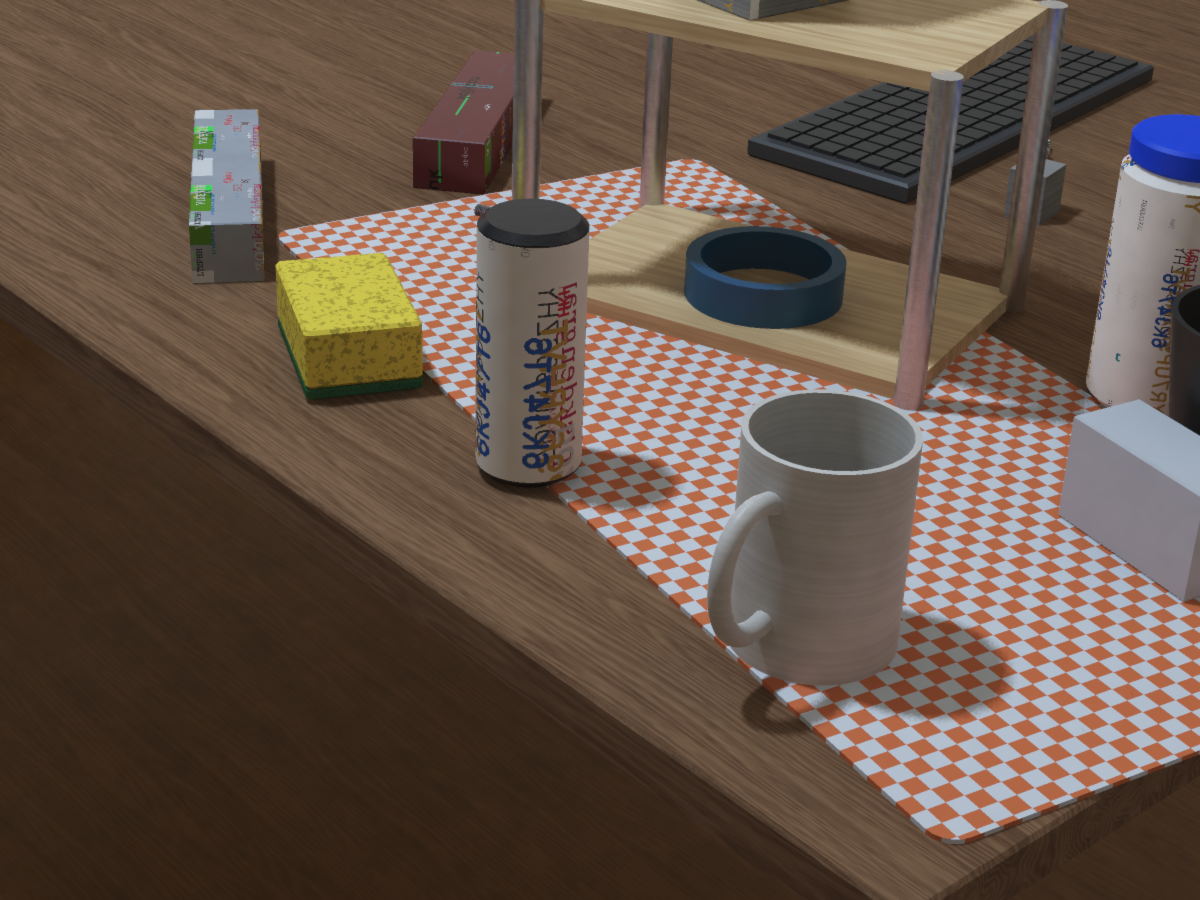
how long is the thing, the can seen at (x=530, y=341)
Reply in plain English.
0.14 metres or so.
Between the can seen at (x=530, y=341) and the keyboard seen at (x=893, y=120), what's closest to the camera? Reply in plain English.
It looks like the can is nearer.
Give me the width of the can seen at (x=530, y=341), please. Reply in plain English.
Somewhere near 0.05 metres.
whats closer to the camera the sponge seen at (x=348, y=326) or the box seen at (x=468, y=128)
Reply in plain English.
The sponge is nearer.
